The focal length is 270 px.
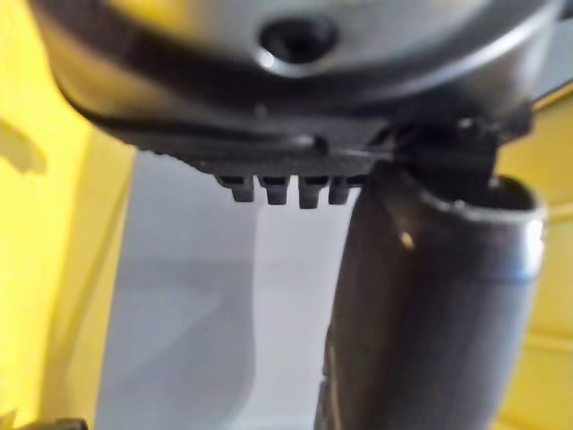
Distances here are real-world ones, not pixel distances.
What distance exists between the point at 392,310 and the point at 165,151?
5.9 centimetres

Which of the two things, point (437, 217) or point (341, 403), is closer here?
point (437, 217)

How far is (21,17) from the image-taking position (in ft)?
0.62

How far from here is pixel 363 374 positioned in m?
0.06

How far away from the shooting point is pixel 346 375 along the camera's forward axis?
2.69 inches

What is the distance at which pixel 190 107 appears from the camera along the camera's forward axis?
0.04 m

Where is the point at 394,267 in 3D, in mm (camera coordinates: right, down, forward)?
(18, 7, 50)

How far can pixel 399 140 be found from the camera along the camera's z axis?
0.175 feet

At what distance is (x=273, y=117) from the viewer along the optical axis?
4.7cm

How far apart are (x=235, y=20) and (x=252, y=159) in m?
0.03

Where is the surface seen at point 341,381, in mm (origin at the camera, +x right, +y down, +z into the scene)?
(12, 41, 71)

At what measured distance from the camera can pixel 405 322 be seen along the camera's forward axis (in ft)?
0.16

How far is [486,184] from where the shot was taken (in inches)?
1.91

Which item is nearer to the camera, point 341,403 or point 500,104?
point 500,104

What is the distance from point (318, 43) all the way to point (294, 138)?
0.02 meters

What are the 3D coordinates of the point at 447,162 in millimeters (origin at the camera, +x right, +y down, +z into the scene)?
(28, -13, 50)

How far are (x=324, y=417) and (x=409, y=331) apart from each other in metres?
0.06

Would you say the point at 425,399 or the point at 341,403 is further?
the point at 341,403

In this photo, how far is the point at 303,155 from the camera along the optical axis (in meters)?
0.06

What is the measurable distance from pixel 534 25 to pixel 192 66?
1.88 inches
